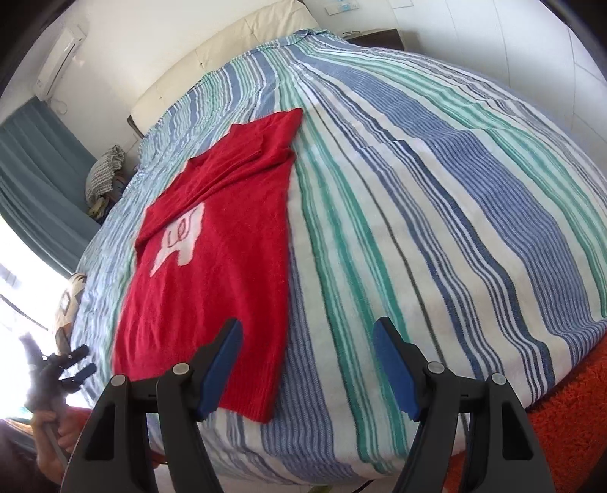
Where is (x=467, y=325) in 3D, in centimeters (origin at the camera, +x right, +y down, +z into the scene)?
(8.8, 3.6, 10.2)

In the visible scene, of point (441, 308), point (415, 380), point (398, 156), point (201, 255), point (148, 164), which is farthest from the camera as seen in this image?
point (148, 164)

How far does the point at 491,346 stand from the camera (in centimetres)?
8.9

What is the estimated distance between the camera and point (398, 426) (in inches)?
3.76

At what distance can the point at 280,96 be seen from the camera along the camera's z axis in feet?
1.540

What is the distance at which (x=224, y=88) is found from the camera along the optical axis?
1.024 m

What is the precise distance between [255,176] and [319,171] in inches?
3.62

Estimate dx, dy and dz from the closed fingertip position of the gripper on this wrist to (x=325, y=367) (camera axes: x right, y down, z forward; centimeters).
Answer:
(1.1, 2.9, 0.4)

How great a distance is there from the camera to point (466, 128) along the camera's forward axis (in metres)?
0.162

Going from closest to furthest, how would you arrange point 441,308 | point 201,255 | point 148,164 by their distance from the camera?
point 441,308 → point 201,255 → point 148,164

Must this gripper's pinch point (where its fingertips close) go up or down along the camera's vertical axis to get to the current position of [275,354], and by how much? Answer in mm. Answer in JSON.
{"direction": "down", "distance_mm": 24}

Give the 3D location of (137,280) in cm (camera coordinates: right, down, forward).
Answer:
(-27.0, 3.2, 30.5)

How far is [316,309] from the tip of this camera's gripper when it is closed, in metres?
0.027

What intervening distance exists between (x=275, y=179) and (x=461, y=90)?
0.273 metres

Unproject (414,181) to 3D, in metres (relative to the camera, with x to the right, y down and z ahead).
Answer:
(0.087, -0.062, 0.165)

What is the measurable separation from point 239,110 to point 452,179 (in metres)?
0.713

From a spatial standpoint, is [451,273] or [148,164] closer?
[451,273]

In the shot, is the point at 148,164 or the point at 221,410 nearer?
the point at 221,410

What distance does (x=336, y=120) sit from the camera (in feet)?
0.901

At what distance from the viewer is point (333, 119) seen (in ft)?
0.918

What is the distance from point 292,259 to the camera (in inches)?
7.25

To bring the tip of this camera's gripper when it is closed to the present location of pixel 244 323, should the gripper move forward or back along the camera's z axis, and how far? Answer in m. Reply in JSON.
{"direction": "forward", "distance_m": 0.031}

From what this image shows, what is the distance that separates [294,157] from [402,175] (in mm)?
144

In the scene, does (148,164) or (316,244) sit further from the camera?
(148,164)

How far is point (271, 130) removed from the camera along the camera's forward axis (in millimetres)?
329

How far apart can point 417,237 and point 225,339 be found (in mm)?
129

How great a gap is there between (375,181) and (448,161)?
0.068 metres
